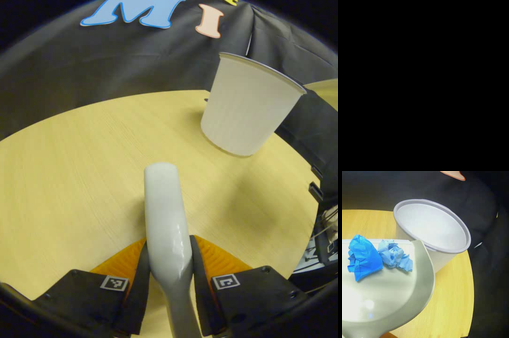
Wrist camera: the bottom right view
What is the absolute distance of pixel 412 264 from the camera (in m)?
0.174

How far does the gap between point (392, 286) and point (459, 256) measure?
41.5cm

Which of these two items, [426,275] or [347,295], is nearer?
[347,295]

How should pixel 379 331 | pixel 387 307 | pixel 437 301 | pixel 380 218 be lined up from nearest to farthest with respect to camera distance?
pixel 379 331
pixel 387 307
pixel 437 301
pixel 380 218

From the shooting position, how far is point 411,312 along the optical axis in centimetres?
12.5

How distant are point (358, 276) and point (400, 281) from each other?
0.055 meters

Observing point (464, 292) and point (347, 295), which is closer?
point (347, 295)

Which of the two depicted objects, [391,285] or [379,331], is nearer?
[379,331]

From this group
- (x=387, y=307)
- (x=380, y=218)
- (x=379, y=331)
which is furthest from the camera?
(x=380, y=218)

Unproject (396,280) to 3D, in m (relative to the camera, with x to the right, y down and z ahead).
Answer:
(-0.039, 0.039, 0.159)

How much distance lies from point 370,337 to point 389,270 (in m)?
0.100

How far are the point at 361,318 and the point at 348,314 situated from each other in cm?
1.6

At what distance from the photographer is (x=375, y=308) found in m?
0.126

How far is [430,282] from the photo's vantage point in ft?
0.493

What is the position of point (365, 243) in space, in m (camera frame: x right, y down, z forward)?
(-0.070, -0.017, 0.140)

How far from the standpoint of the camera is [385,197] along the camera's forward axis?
506mm

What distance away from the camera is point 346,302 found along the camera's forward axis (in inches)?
4.47

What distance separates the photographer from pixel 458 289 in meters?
0.421

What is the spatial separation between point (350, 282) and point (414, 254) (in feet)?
0.340

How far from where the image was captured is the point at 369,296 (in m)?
0.131

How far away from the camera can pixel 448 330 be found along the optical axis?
32.4 centimetres

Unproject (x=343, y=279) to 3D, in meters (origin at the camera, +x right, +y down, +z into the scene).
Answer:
(-0.100, 0.033, 0.127)

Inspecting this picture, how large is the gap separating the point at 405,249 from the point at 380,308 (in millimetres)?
102
